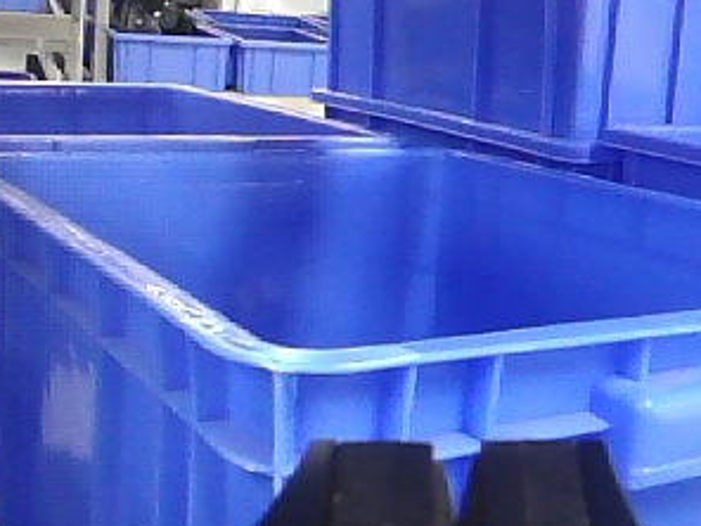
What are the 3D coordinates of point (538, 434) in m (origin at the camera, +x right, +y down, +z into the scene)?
(0.054, 0.049, 0.332)

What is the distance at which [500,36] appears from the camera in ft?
2.960

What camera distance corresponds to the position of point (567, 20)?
33.37 inches

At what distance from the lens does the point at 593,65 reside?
84.0cm

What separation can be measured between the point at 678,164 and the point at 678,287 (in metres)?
0.199

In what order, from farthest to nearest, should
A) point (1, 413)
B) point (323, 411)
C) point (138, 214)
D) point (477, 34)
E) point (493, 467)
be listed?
point (477, 34)
point (138, 214)
point (1, 413)
point (323, 411)
point (493, 467)

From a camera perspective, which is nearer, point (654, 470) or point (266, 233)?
point (654, 470)

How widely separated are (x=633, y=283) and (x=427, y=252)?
0.199 meters

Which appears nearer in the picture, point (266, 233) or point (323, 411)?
point (323, 411)

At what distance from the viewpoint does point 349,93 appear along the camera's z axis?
1154 millimetres

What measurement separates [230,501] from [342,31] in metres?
0.883

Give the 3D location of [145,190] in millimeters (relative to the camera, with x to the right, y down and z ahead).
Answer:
(-116, -42, 670)

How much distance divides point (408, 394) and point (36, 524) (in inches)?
10.56

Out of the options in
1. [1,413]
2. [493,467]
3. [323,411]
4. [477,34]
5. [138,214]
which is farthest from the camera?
[477,34]

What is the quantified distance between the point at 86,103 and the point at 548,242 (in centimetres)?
54.4

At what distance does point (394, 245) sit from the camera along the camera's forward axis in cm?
77.1

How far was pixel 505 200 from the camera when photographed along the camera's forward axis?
71.9 centimetres

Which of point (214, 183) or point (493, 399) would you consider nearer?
point (493, 399)

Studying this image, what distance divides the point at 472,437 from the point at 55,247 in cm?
18.1

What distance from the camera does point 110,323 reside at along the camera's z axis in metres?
0.380

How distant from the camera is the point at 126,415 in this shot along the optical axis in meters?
0.378

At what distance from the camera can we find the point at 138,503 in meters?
0.377

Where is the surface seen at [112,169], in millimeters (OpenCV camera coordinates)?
(-132, -53, 659)
